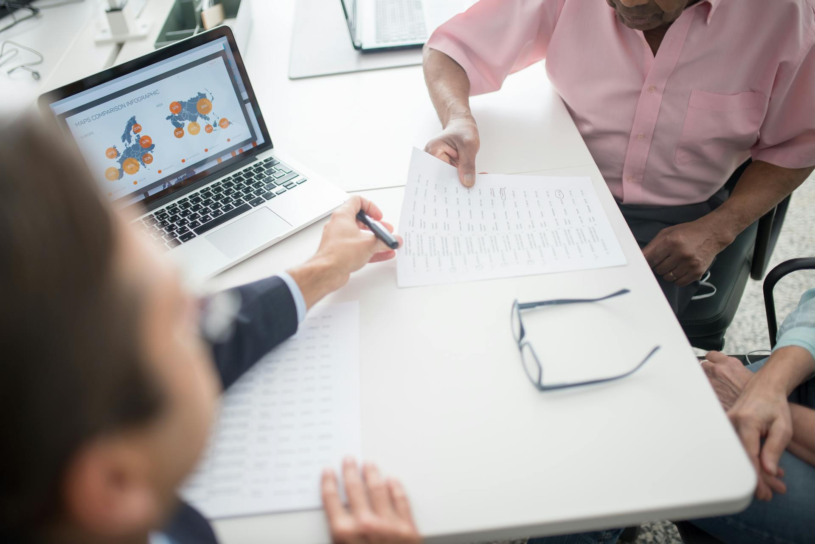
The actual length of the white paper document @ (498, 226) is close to 0.27 metres.
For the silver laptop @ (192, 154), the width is 0.34 metres.
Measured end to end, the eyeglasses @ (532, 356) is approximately 0.15 metres.
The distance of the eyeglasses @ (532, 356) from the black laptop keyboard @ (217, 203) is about 0.49 metres.
